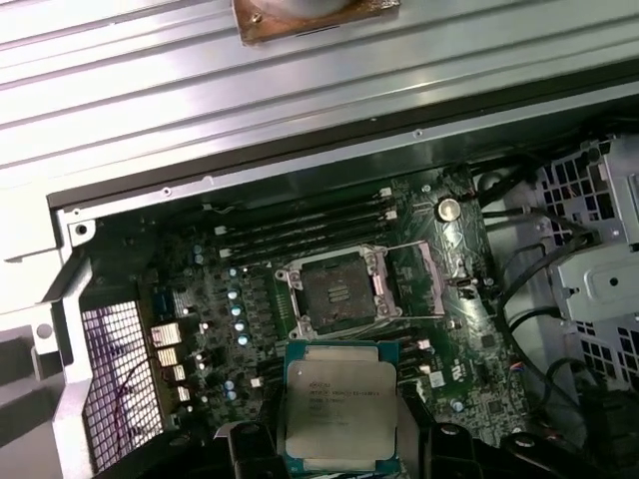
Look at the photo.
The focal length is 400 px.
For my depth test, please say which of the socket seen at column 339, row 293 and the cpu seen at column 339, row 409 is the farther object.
It would be the socket.
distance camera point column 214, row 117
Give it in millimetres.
385 millimetres.
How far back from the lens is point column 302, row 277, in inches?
Depth: 14.0 inches.
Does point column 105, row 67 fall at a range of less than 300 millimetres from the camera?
Nope.
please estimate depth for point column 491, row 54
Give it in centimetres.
It's 38.2 centimetres away.
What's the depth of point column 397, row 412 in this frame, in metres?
That's 0.151 metres.
